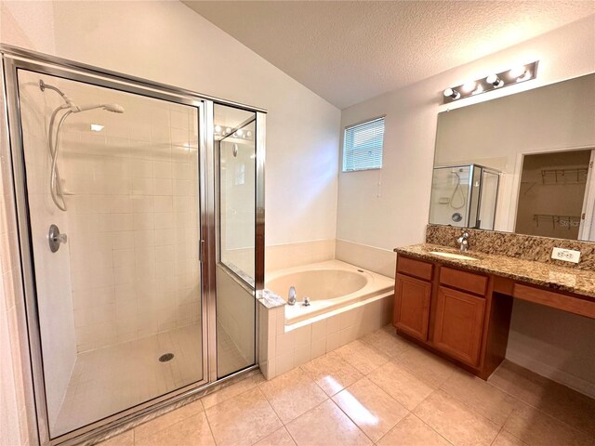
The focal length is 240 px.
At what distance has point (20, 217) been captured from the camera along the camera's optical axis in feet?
3.52

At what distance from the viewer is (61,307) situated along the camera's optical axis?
1.63 m

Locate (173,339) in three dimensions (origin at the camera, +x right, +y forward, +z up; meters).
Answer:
(-1.13, 2.20, -1.07)

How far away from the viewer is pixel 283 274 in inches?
107

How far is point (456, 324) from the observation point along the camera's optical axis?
1.77m

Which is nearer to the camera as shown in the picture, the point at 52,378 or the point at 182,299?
the point at 52,378

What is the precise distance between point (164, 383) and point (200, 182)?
1.42 metres

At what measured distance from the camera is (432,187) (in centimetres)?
231

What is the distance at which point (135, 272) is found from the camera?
2.17 meters

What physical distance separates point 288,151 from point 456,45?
169 cm

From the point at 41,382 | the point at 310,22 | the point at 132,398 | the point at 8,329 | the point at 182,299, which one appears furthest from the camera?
the point at 182,299

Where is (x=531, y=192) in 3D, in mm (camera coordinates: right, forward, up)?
(1689, 1743, 218)

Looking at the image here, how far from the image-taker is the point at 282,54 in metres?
2.31

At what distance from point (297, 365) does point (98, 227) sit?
195 centimetres

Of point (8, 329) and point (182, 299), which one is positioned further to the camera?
point (182, 299)

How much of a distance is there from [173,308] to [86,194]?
122 centimetres

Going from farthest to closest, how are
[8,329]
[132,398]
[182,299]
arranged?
[182,299] → [132,398] → [8,329]

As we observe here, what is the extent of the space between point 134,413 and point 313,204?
7.96 ft

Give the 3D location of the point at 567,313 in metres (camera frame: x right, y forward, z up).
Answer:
(1.88, 1.68, -0.63)

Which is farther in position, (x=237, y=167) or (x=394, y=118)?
(x=394, y=118)

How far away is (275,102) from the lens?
8.51ft

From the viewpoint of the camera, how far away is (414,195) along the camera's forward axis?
8.05 feet

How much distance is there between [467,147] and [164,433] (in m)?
2.94
